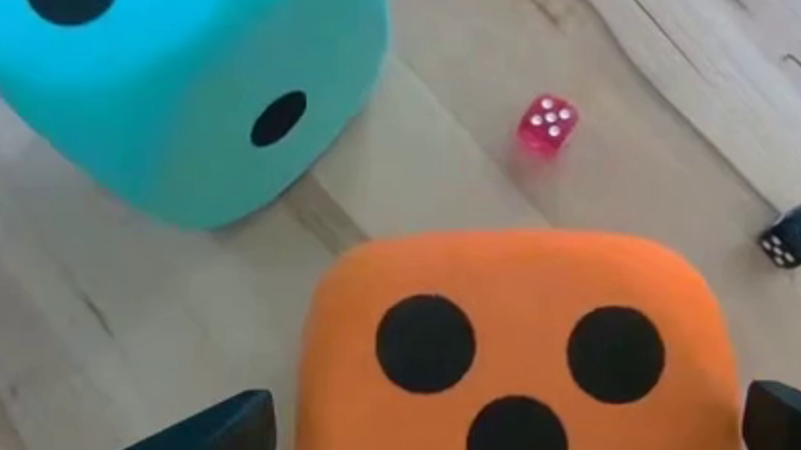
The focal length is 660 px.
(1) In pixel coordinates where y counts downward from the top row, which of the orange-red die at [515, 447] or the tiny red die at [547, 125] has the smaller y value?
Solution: The tiny red die.
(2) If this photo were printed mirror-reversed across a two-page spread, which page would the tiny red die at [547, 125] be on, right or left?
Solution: Left.
